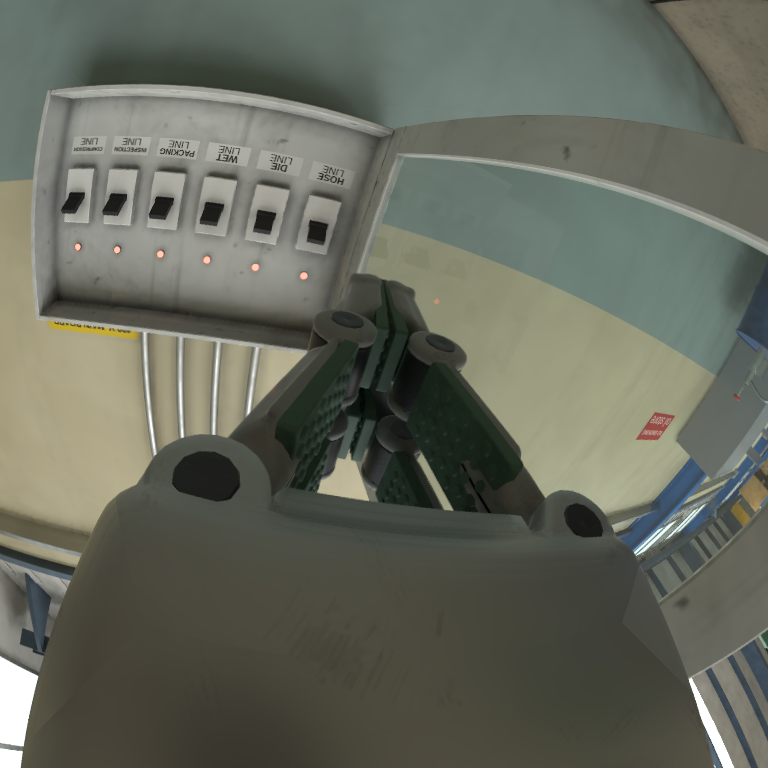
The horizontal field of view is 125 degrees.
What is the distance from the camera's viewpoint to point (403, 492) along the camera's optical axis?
0.091 meters

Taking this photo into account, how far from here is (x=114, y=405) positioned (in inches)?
33.35

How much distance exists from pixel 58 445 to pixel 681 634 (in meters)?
1.506

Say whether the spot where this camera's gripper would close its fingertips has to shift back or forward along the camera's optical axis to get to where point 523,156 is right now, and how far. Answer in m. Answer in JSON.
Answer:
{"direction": "forward", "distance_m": 0.118}

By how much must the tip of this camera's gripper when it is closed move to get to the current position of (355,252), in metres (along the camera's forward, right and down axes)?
(0.498, -0.047, -0.235)

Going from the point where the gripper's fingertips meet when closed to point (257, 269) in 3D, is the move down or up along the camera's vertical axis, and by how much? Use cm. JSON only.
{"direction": "up", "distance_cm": 23.7}

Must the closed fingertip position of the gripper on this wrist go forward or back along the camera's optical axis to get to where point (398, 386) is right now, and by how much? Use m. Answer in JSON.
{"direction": "back", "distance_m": 0.036}

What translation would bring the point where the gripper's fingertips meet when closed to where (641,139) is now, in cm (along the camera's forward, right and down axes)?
(1.6, 17.3, -14.7)

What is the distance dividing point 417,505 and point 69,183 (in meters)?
0.878

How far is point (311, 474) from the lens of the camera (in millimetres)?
82

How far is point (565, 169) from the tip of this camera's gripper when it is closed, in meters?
0.223

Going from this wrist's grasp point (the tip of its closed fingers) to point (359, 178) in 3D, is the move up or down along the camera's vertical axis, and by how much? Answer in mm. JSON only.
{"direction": "up", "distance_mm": 417}

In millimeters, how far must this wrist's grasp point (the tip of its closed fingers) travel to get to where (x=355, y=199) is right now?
666

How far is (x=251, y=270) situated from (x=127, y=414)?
0.624 meters

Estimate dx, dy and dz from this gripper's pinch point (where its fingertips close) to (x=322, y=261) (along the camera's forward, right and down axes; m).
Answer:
(0.609, -0.129, -0.259)

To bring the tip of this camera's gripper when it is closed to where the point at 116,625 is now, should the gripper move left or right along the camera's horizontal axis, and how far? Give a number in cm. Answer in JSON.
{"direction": "left", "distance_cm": 1.5}

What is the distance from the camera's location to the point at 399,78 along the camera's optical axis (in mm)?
574

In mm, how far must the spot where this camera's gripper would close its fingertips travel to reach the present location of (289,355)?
832

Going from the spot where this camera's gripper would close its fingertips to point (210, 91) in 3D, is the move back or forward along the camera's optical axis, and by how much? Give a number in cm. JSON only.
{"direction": "forward", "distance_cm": 27.5}

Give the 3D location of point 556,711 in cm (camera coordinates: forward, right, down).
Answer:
(2.1, 1.7, 3.2)
